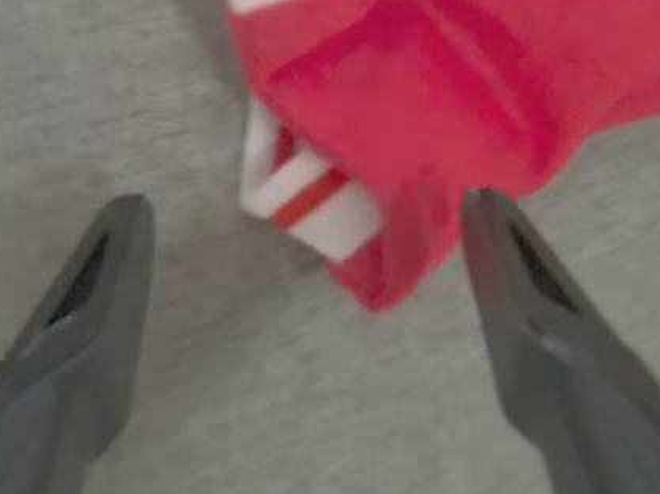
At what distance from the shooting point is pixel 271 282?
14.0cm

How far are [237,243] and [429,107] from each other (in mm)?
41

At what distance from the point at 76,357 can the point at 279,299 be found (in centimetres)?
6.2

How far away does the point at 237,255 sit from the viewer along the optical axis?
0.138 m

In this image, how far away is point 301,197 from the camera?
13.5 centimetres

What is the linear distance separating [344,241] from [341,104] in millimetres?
24

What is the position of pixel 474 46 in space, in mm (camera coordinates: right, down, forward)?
(27, -37, 140)

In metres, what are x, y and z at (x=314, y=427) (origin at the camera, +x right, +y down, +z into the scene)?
(-0.003, 0.031, 0.146)

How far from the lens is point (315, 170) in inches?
5.29

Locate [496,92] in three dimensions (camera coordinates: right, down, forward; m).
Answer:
(0.031, -0.028, 0.141)

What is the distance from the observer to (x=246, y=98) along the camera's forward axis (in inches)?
5.31

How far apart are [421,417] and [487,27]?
0.240 ft

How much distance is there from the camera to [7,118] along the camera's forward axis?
0.407 ft

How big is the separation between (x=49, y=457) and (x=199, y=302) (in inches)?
2.51

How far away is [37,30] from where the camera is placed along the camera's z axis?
0.407ft

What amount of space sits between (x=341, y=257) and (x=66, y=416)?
0.225ft

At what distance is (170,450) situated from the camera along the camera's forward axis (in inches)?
5.44

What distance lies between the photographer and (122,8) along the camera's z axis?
12.8 cm
